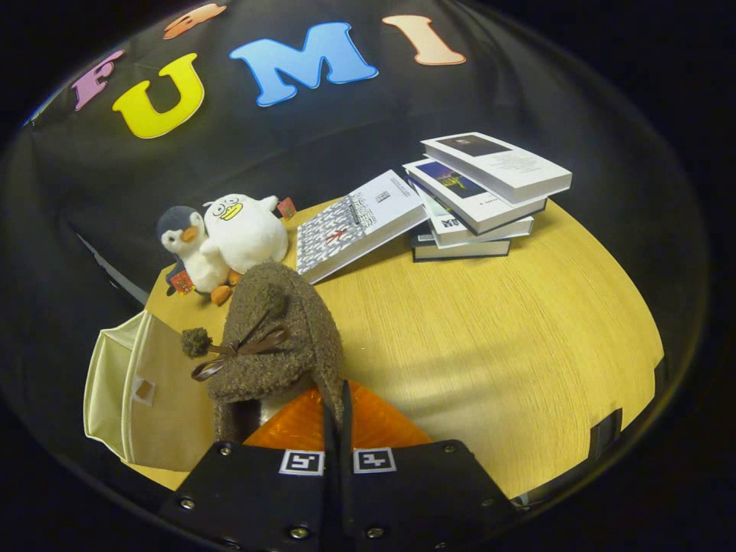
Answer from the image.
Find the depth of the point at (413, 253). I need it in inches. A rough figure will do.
Somewhere near 16 inches.
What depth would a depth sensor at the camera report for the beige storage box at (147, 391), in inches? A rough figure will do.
Around 7 inches.
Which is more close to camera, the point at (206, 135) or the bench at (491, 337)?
The bench at (491, 337) is closer to the camera.
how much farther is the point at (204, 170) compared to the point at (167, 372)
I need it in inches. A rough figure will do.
By about 14 inches.
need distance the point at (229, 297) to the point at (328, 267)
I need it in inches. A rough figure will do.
About 10 inches.
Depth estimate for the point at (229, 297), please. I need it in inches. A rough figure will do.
Roughly 18 inches from the viewpoint.
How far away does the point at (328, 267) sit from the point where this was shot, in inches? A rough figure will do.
It's roughly 16 inches from the lens.
